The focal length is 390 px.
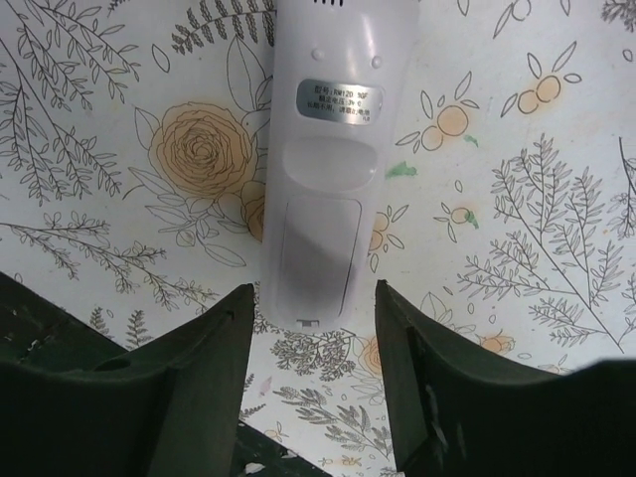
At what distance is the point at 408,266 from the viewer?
0.187 m

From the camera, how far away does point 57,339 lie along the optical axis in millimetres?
206

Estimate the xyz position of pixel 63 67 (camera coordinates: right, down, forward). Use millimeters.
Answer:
(-90, -62, 136)

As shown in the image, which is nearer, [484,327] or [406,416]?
[406,416]

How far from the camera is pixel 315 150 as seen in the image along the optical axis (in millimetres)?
134

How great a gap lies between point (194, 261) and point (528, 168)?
0.152 meters

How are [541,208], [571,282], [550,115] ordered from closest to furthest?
1. [550,115]
2. [541,208]
3. [571,282]

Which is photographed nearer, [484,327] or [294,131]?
[294,131]

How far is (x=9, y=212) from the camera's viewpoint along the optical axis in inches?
6.44

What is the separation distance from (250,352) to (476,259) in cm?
12.6

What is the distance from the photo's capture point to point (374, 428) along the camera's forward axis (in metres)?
0.254

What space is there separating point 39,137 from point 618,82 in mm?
221

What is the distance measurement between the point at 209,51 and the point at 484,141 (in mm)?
110

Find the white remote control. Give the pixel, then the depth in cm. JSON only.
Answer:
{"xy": [332, 149], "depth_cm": 13.3}

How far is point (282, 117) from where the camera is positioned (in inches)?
5.25

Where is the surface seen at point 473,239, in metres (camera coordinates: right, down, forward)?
(0.072, -0.001, 0.180)

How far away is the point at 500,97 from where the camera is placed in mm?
147

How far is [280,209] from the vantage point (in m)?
0.148
